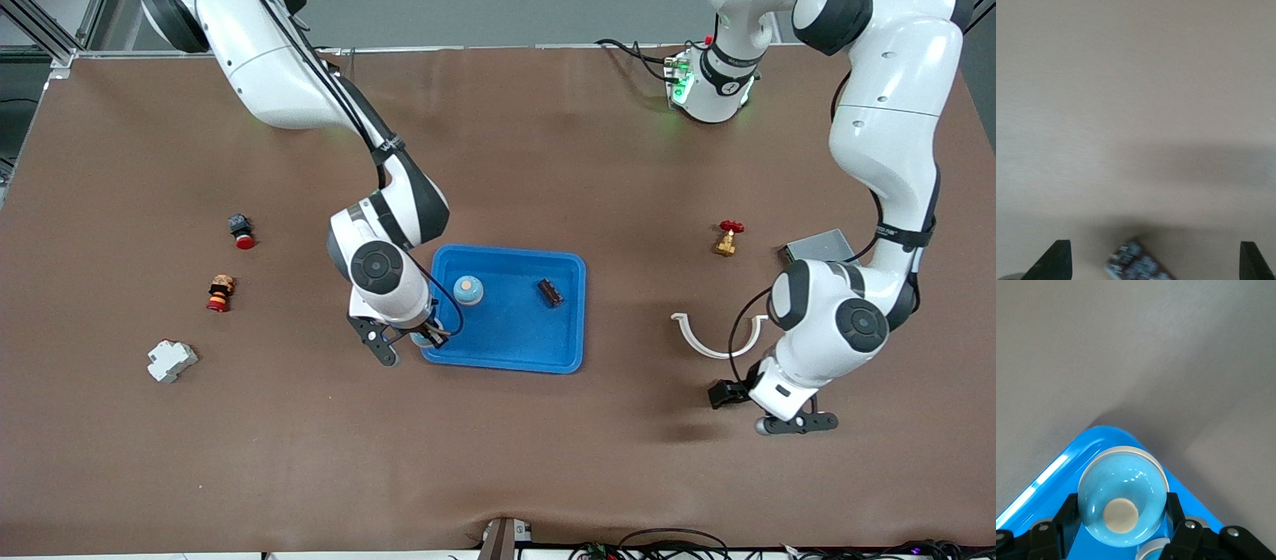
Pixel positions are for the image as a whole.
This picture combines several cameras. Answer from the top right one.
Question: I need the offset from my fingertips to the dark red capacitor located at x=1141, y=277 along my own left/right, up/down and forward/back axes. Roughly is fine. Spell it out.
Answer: One centimetre left, three centimetres down and two centimetres forward

